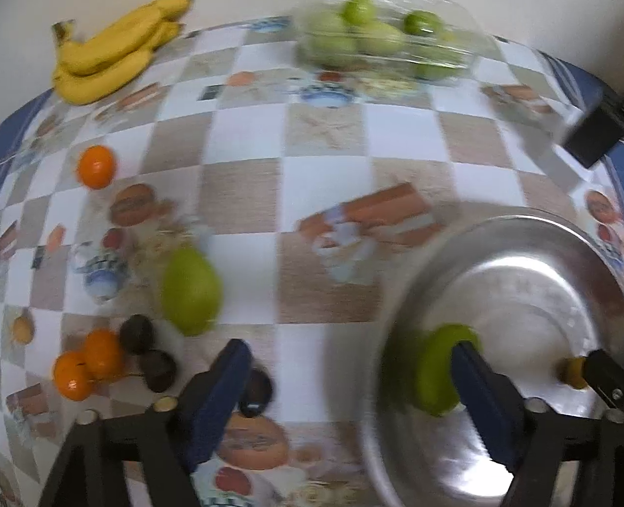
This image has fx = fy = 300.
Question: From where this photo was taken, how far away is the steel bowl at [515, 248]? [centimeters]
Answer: 18.0 cm from the camera.

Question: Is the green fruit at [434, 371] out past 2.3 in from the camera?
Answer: Yes

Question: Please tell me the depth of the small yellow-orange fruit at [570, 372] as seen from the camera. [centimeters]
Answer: About 14.9 cm.

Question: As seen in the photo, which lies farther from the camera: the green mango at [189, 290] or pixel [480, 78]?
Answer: Farther: pixel [480, 78]

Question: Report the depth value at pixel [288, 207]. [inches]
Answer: The camera is 8.3 in from pixel [288, 207].

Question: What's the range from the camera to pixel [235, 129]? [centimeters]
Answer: That's 23.9 cm.

